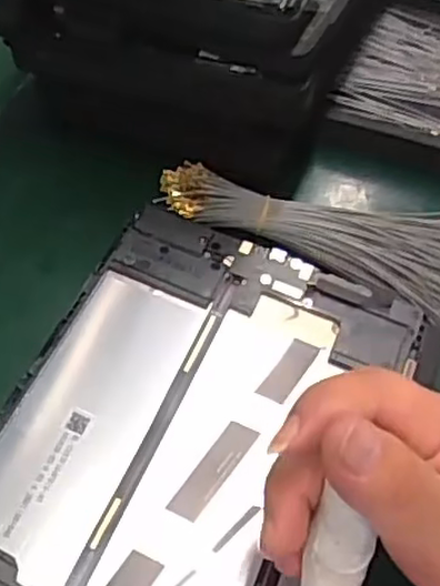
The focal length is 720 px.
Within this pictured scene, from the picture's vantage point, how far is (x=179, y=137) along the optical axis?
0.378m

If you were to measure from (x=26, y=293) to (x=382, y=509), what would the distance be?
8.33 inches

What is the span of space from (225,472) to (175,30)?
0.622ft

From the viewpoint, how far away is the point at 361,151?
1.379 feet

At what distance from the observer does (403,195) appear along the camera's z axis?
1.400ft

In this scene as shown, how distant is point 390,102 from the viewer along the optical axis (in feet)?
1.440

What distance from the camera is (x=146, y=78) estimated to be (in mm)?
347

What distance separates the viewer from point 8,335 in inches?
13.41

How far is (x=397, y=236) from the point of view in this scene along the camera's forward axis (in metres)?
0.381

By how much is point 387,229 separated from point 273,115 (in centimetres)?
9.0

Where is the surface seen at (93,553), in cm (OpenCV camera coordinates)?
(-4.7, 9.4, 26.6)

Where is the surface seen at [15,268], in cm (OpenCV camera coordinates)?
(-10.5, -1.3, 36.2)

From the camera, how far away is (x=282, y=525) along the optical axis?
0.230 m

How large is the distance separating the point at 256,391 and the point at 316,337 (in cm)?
3.9

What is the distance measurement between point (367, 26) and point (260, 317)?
24.9cm

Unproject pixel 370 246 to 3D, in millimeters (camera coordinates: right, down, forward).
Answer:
(75, -24, 374)

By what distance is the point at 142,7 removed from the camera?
0.307 m
